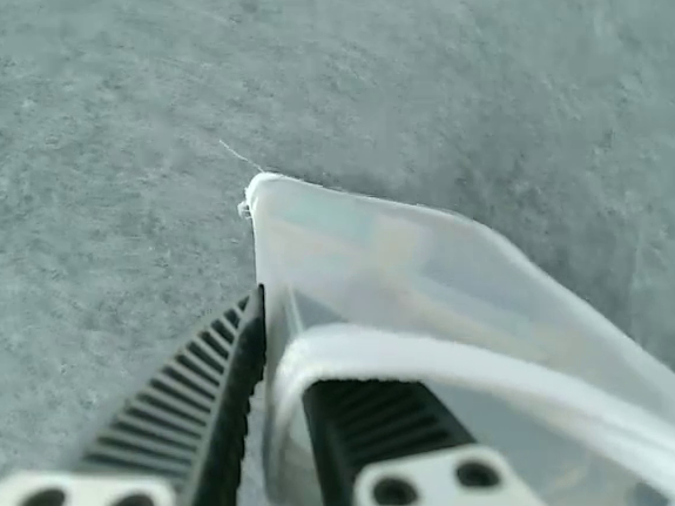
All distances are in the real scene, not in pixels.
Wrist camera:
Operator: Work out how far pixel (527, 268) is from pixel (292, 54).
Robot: 0.197 meters
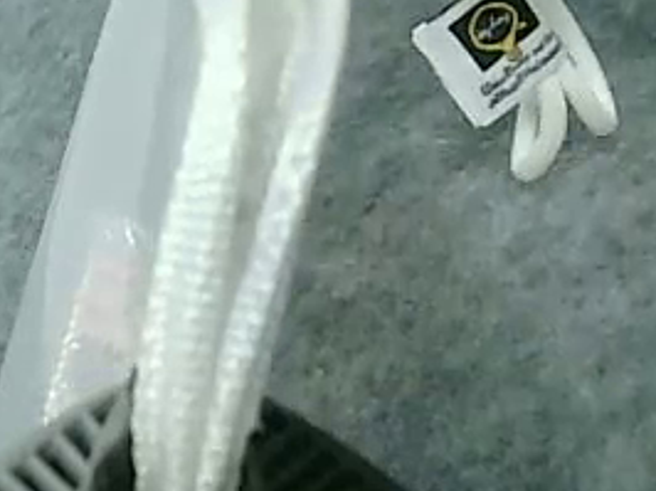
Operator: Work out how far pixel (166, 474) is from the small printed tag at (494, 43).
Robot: 0.167 meters
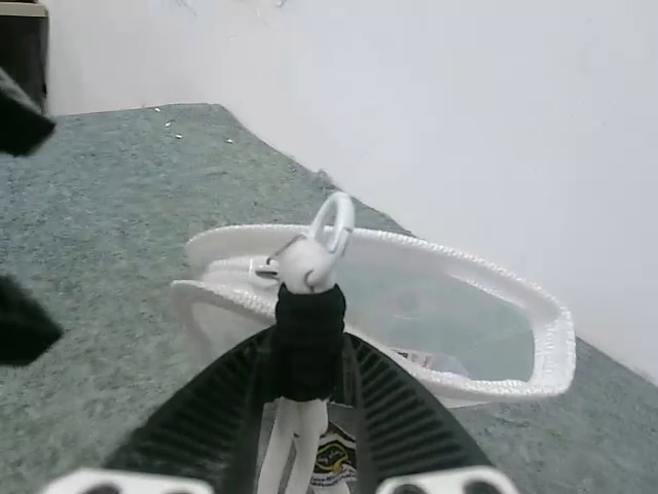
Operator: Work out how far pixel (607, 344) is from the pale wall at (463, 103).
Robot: 0.280 meters
